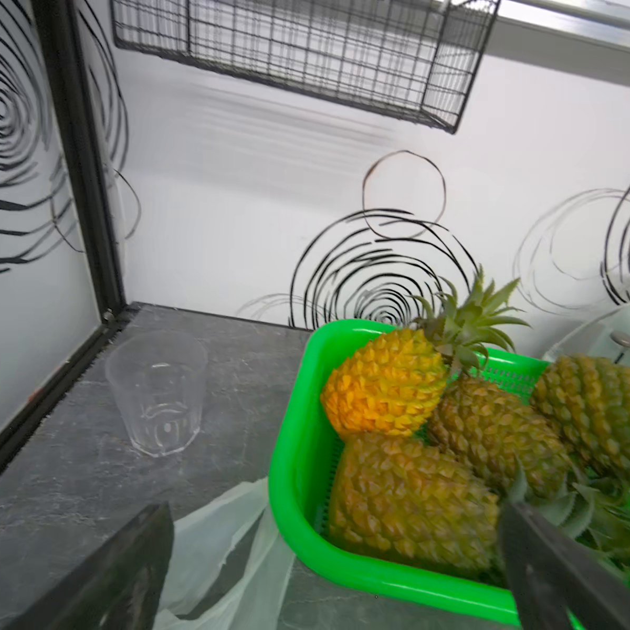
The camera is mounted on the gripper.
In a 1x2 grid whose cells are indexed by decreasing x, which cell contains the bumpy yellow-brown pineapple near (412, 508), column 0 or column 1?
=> column 0
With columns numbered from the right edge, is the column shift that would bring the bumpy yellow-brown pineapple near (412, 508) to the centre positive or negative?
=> positive
